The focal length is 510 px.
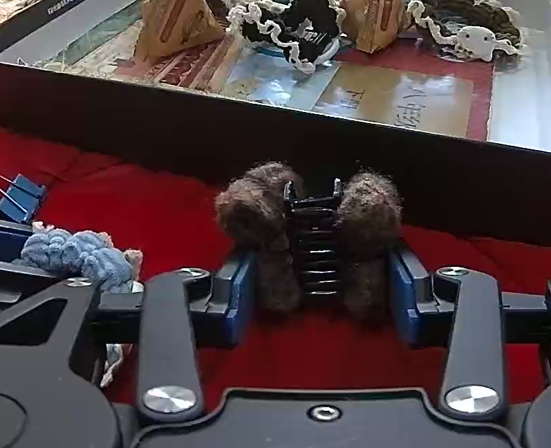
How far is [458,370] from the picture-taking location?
66mm

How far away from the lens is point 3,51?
0.27 metres

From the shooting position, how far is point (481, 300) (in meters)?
0.09

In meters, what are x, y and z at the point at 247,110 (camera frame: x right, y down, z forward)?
(-0.010, -0.040, 0.179)

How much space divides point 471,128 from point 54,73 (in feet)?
0.62

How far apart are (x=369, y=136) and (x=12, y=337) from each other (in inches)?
4.95

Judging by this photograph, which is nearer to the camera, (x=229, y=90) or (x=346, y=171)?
(x=346, y=171)

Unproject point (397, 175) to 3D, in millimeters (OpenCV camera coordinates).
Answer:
(42, -16, 173)

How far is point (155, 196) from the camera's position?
0.21 metres

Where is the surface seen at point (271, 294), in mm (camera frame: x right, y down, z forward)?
(-1, 19, 140)

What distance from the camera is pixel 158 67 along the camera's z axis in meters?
0.28

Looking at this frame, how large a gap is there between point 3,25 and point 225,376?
246 millimetres

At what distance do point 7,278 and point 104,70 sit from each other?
0.17m

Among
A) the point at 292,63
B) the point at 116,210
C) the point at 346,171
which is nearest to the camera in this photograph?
the point at 346,171

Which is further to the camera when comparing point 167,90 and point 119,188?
point 119,188

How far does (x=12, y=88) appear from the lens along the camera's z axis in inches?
8.94

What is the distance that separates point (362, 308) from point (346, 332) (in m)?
0.01

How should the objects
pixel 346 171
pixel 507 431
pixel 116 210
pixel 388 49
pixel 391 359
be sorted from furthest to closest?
pixel 388 49 → pixel 116 210 → pixel 346 171 → pixel 391 359 → pixel 507 431

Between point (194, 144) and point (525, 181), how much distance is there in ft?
0.41

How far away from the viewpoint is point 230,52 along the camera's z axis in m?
0.29

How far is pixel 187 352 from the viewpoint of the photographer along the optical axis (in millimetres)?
75

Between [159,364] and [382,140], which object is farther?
[382,140]

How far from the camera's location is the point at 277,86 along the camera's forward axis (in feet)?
0.83
